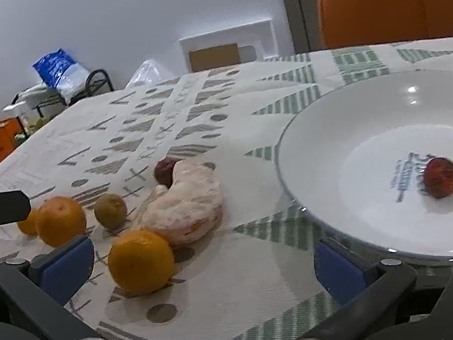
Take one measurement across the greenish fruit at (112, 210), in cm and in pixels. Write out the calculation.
Physical size ≈ 2.7 cm
Opposite edges: (99, 223), (124, 200)
Apparent size = sqrt((124 - 99)^2 + (223 - 200)^2) = 34 px
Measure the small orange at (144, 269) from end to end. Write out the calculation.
Physical size ≈ 4.0 cm
Opposite edges: (128, 231), (154, 292)
Apparent size = sqrt((154 - 128)^2 + (292 - 231)^2) = 66 px
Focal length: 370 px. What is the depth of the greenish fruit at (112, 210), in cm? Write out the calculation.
Distance from the camera = focal length * physical size / apparent size = 370 * 2.7 / 34 = 29.4 cm
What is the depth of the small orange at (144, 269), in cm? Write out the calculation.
Distance from the camera = focal length * physical size / apparent size = 370 * 4.0 / 66 = 22.4 cm
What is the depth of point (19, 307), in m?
0.066
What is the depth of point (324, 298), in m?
0.176
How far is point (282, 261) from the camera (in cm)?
20.8
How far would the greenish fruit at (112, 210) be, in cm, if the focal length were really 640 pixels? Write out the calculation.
Distance from the camera = focal length * physical size / apparent size = 640 * 2.7 / 34 = 50.8 cm
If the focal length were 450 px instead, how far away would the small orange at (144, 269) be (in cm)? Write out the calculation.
Distance from the camera = focal length * physical size / apparent size = 450 * 4.0 / 66 = 27.3 cm
